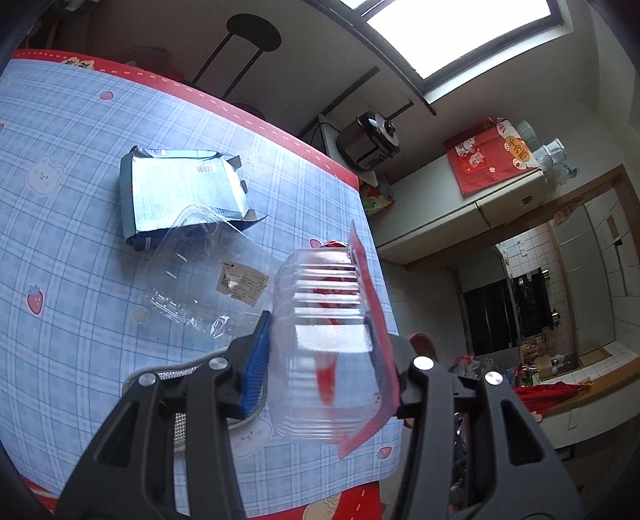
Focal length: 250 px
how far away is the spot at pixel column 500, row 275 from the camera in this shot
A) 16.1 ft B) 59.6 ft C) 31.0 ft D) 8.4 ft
D
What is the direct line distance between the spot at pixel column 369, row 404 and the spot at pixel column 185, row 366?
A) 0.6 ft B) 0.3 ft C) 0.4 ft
A
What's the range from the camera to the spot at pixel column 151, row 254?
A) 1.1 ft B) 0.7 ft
B
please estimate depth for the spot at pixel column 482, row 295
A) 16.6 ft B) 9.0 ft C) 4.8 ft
B
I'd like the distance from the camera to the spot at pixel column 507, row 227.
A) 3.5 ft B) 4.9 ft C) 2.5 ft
B
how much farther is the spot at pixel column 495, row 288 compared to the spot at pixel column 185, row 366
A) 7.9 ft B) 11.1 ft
A
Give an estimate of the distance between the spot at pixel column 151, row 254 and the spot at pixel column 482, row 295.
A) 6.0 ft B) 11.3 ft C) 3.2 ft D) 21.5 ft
B
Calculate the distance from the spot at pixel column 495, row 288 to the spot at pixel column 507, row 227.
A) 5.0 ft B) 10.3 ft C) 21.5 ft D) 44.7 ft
A
